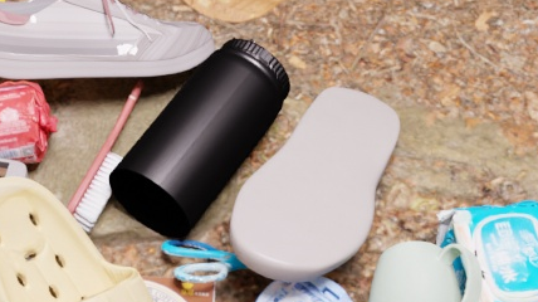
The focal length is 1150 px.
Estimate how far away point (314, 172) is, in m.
0.986
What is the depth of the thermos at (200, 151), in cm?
104.6
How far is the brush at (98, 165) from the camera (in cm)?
106.2
